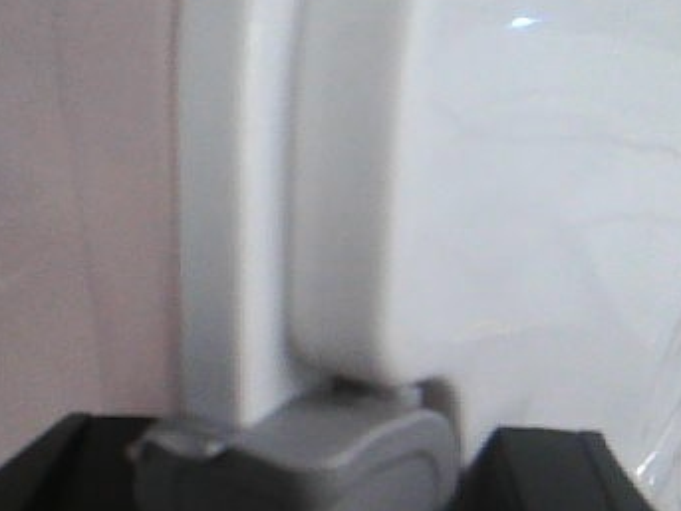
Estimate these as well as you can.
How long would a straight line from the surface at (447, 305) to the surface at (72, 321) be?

4.8 centimetres

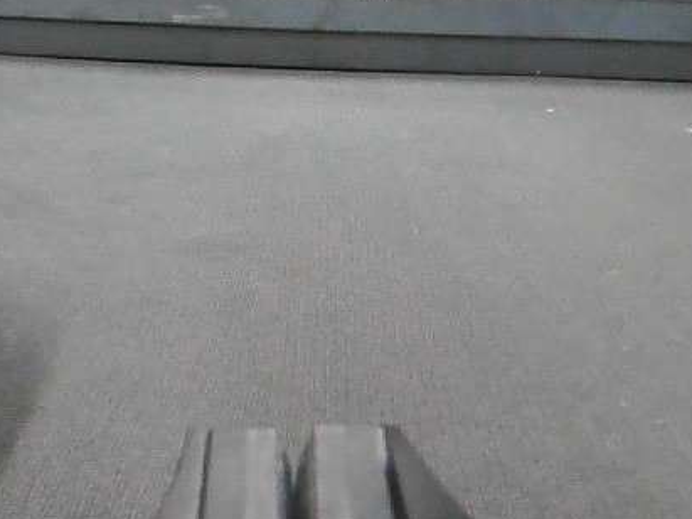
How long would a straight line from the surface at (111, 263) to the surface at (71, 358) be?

10.2 centimetres

